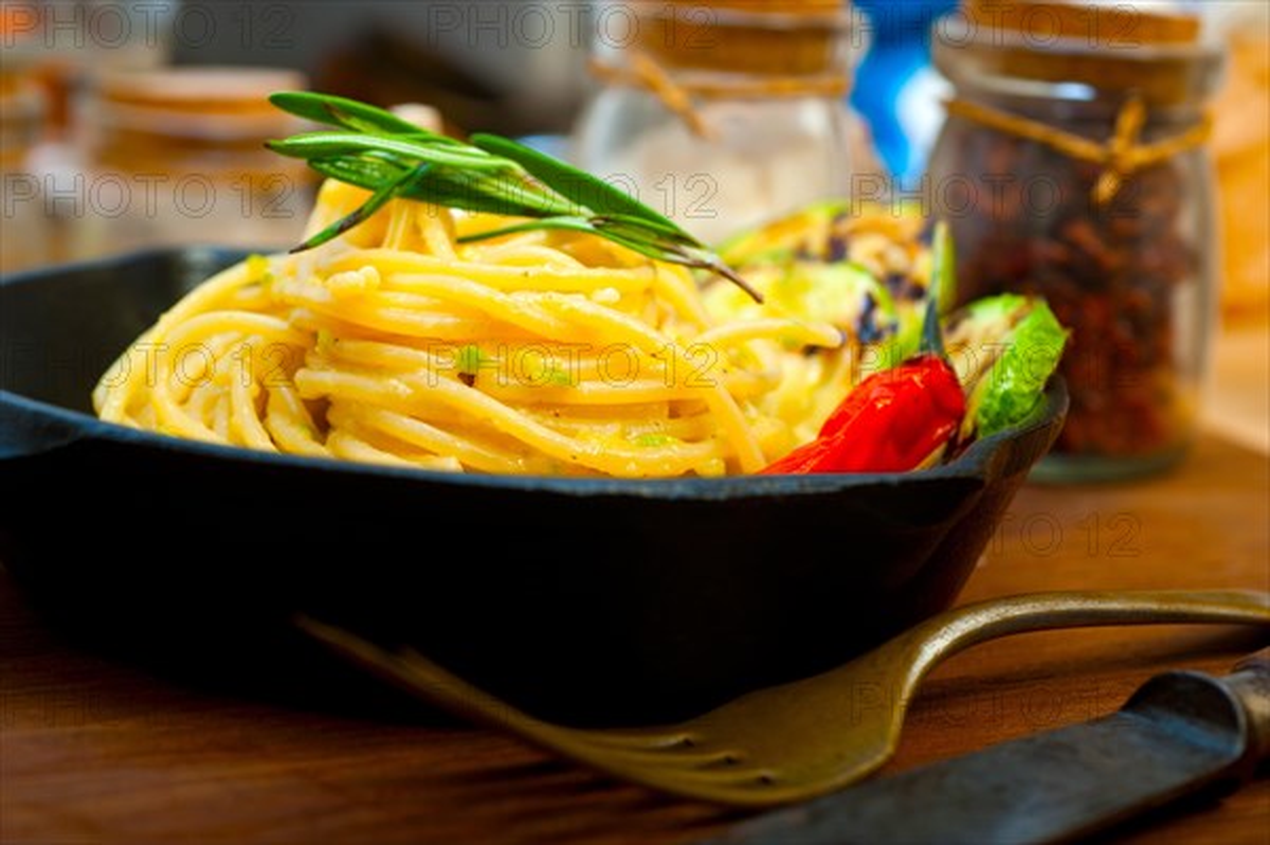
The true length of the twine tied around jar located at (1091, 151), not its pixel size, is 5.2 centimeters.
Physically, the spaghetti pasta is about 11.3 centimeters in length.
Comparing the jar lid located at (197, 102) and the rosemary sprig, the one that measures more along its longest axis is the rosemary sprig.
